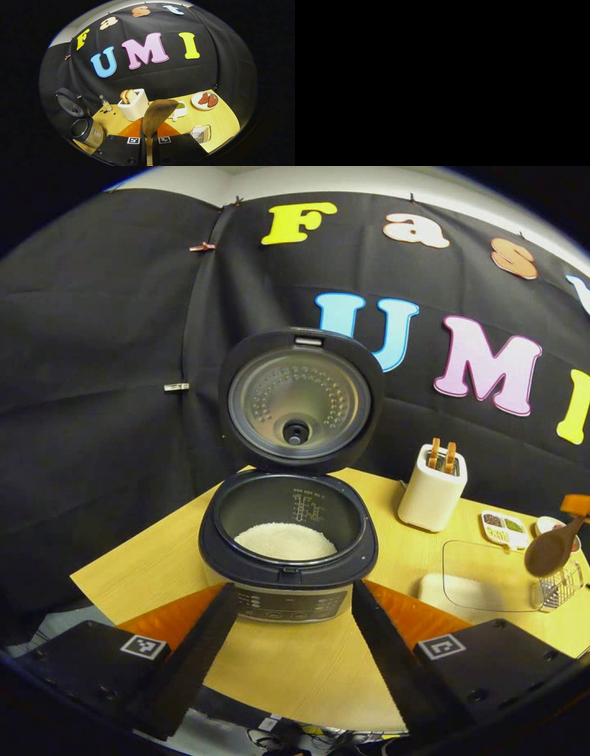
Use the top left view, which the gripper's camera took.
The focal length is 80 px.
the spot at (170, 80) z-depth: 69 centimetres
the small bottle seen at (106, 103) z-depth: 60 centimetres
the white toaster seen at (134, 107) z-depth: 41 centimetres
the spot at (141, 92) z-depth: 52 centimetres
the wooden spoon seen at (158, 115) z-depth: 8 centimetres
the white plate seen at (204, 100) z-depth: 40 centimetres
